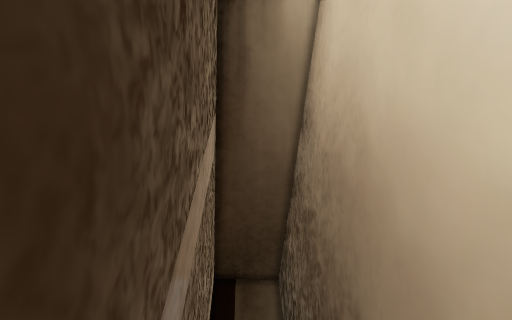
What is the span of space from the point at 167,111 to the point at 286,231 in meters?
1.023

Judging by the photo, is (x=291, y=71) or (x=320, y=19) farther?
(x=291, y=71)

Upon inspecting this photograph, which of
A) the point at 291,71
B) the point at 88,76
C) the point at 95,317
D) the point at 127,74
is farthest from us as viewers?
the point at 291,71

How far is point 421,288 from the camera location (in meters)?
0.354

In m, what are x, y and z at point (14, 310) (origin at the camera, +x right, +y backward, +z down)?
(-0.087, -0.108, 0.054)

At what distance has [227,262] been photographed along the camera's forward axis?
4.427 feet

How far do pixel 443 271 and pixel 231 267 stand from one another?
1151 millimetres

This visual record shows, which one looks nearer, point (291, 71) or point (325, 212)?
point (325, 212)

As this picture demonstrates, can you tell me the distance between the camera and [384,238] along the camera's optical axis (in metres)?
0.445

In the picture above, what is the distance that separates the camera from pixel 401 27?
0.426m

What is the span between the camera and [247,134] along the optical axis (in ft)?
3.517

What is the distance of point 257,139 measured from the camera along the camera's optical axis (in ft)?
3.551

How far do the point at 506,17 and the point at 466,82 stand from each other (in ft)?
0.201

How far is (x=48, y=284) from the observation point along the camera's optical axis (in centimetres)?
12.8

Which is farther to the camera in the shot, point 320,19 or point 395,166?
point 320,19

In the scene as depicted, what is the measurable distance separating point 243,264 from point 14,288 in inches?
52.01

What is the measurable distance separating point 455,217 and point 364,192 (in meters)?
0.217

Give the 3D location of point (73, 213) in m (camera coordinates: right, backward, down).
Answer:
(-0.088, -0.145, 0.026)

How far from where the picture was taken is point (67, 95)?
0.444 ft

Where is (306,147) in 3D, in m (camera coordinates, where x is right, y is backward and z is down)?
(0.163, -0.972, -0.040)

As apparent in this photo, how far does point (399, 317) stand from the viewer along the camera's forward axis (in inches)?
15.60

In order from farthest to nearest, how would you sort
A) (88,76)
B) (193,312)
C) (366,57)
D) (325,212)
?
(325,212), (193,312), (366,57), (88,76)

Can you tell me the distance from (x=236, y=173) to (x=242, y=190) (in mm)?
80
